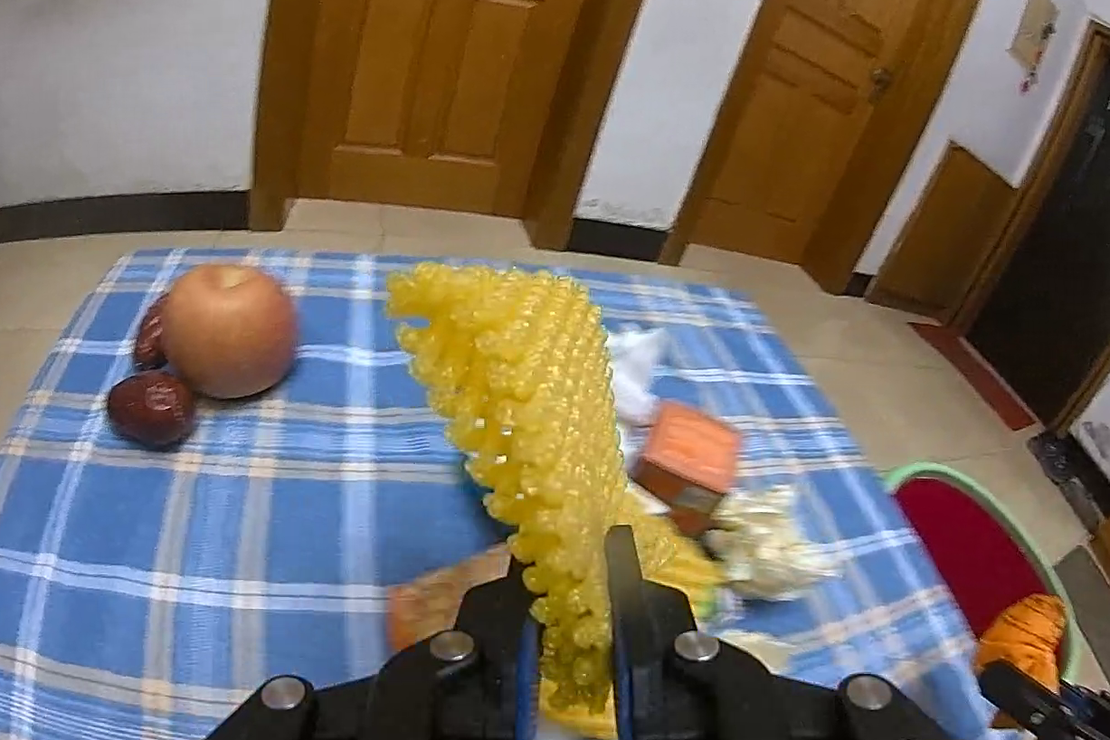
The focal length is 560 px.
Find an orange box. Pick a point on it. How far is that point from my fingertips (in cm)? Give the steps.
Where the fingertips would meet: pixel (581, 541), depth ≈ 13.1 cm
Orange box: pixel (687, 461), depth ≈ 24.7 cm
Ahead = object depth − fingertip depth = 24.7 − 13.1 = 11.6 cm
Right of the fingertips ≈ 4.7 cm
Down from the fingertips ≈ -0.6 cm
Straight-line distance = √(ahead² + right² + down²) = √(11.6² + 4.7² + (-0.6)²) = 12.5 cm
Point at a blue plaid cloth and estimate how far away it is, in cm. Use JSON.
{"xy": [128, 592], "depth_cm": 15.7}
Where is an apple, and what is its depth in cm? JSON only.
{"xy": [229, 323], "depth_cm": 21.9}
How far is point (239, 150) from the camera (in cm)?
118.8
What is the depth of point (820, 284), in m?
2.296
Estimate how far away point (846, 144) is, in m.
1.974
